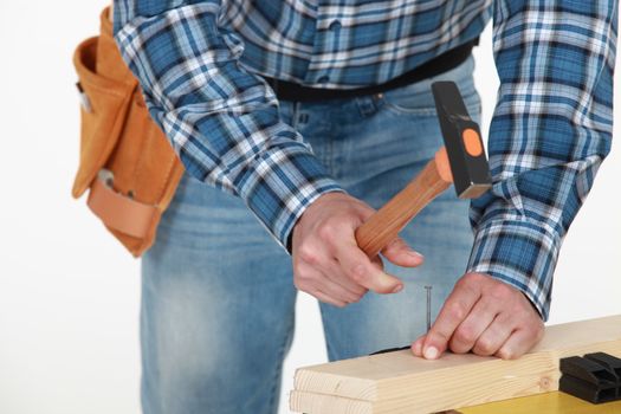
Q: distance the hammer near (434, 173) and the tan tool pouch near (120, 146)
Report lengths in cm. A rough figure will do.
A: About 75cm apart.
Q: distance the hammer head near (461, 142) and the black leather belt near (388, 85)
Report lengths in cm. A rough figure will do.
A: About 57cm apart.
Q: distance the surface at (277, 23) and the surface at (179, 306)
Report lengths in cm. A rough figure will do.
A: About 40cm apart.
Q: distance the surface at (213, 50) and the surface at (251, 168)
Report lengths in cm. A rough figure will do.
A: About 14cm apart.
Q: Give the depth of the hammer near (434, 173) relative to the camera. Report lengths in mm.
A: Estimated at 1598mm.
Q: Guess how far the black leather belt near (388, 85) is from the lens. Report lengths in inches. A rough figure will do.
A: That's 83in.
